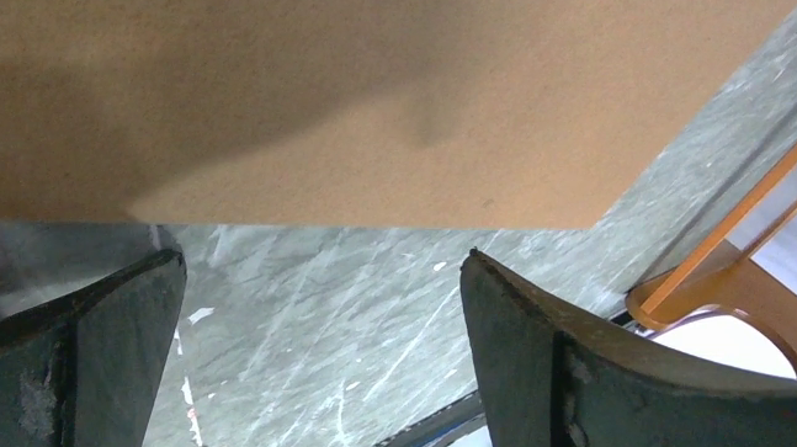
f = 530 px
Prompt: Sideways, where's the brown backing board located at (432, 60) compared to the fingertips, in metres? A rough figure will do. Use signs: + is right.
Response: 0.03

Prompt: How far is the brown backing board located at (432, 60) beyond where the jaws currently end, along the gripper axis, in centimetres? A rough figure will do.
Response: 4

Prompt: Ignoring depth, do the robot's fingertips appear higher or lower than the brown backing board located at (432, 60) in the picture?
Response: lower

